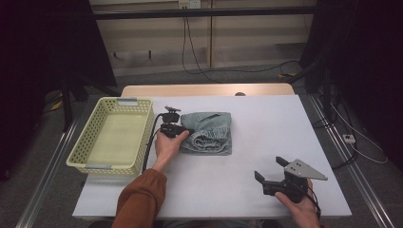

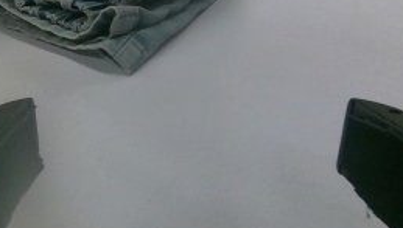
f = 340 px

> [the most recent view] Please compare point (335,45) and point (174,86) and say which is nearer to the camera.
point (174,86)
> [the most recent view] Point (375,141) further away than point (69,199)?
no
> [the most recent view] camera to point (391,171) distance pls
around 8.4 centimetres
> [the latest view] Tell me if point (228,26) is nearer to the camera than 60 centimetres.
yes
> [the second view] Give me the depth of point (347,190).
around 16.7 centimetres
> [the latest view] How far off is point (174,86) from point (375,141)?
around 14.4 centimetres
